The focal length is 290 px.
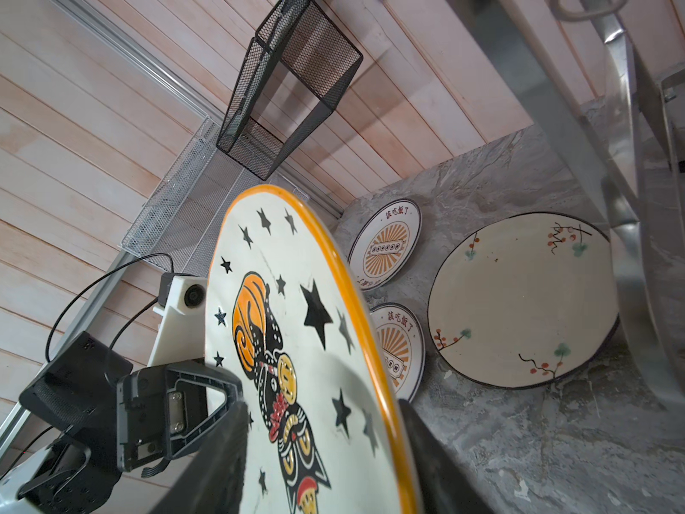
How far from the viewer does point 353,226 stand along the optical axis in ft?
2.555

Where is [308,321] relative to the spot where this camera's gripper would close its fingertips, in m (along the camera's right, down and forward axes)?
(-0.004, -0.027, 0.011)

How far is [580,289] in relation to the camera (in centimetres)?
29.5

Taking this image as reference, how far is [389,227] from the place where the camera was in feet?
2.029

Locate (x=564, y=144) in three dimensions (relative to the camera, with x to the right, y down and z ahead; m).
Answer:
(0.097, -0.046, 0.134)

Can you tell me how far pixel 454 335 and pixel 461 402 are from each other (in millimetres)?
71

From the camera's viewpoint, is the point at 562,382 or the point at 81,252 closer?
the point at 562,382

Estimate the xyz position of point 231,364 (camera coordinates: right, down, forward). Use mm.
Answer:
(-78, 70, 195)

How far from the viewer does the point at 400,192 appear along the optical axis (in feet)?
2.181

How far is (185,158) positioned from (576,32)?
2.185 feet

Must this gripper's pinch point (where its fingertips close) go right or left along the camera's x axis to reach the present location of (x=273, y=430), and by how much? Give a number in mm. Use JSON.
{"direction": "left", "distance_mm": 25}

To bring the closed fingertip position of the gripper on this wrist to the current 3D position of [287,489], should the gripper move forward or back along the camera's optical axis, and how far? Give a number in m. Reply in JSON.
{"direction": "forward", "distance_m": 0.031}

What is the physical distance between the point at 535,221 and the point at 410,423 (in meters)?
0.357

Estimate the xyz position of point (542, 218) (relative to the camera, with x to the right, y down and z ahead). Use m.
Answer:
(0.229, -0.042, 0.352)

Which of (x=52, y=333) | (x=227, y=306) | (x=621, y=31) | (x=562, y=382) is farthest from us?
(x=52, y=333)

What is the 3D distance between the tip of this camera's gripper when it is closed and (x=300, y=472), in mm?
41

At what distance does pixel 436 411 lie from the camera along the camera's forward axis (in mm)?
352

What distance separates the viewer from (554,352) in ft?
0.932

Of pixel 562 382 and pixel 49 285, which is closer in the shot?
pixel 562 382

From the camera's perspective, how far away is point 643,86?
245 mm

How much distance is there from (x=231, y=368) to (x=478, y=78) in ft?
1.620

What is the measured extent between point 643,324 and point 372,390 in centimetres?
14.8

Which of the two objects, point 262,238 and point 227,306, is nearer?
point 262,238

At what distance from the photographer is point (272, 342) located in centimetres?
13.8

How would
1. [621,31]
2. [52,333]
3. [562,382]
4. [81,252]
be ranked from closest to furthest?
[621,31]
[562,382]
[52,333]
[81,252]

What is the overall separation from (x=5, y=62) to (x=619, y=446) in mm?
1090

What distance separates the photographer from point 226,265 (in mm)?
181
